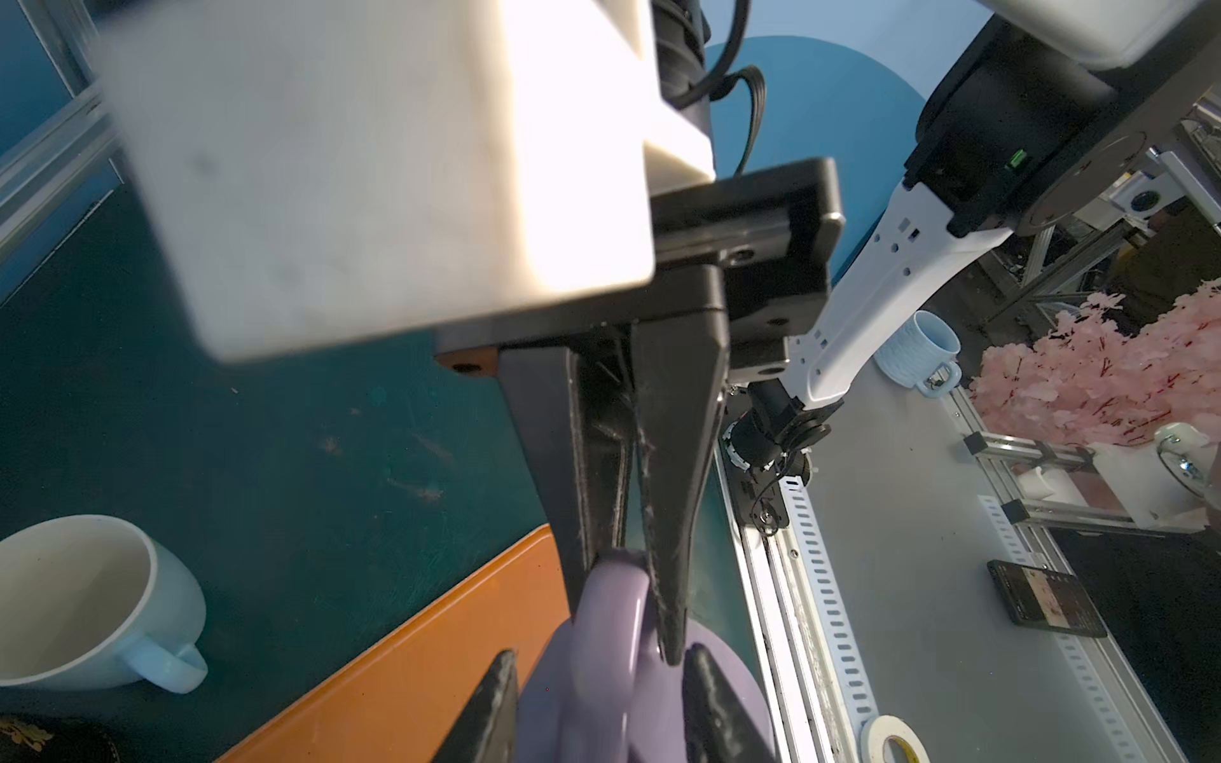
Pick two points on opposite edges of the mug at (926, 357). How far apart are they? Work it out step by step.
Actual size ≈ 12.8 cm
Endpoints: (900, 384), (953, 331)
Apparent size = √((953 − 900)² + (384 − 331)²) = 75 px
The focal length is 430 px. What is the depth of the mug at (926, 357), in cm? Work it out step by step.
Distance from the camera = focal length × actual size ÷ apparent size = 430 × 12.8 ÷ 75 = 73.4 cm
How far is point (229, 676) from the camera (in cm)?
30.6
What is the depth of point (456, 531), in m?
0.406
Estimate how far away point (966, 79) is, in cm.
26.6
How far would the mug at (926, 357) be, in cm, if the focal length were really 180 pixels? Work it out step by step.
Distance from the camera = focal length × actual size ÷ apparent size = 180 × 12.8 ÷ 75 = 30.7 cm
